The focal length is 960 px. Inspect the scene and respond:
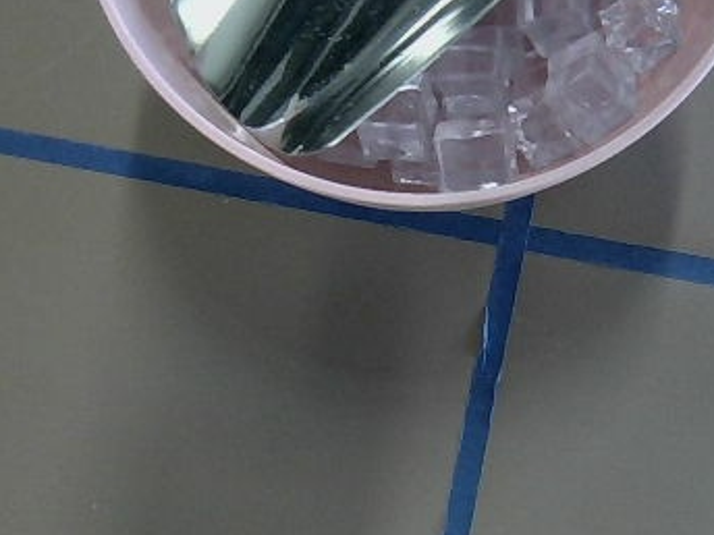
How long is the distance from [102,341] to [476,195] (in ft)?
0.561

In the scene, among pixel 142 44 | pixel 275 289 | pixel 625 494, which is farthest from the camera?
pixel 275 289

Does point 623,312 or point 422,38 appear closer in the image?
point 422,38

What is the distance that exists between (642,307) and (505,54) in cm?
10.7

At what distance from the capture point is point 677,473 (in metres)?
0.341

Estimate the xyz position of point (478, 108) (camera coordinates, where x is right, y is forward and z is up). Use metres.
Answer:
(0.040, 0.322, 0.053)

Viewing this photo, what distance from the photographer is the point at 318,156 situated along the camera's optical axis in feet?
1.045

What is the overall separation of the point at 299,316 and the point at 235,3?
0.377 ft

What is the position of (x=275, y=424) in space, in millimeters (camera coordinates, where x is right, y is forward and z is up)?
(-31, 359, -59)

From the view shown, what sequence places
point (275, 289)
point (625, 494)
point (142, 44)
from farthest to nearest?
point (275, 289) > point (625, 494) > point (142, 44)

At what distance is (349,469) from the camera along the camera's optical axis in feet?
1.158

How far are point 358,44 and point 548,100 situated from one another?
0.065 m

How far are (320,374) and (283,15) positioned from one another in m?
0.129

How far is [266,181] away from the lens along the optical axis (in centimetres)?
37.5

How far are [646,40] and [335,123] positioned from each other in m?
0.106

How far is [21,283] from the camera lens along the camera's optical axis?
377 millimetres

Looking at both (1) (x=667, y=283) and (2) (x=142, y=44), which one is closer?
(2) (x=142, y=44)

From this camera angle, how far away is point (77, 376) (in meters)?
0.369

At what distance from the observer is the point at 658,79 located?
11.79 inches

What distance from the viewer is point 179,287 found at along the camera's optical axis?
0.371 m

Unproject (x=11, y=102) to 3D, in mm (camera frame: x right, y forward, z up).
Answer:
(-133, 389, 63)

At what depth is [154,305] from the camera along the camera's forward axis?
370mm

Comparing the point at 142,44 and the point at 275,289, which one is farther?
the point at 275,289
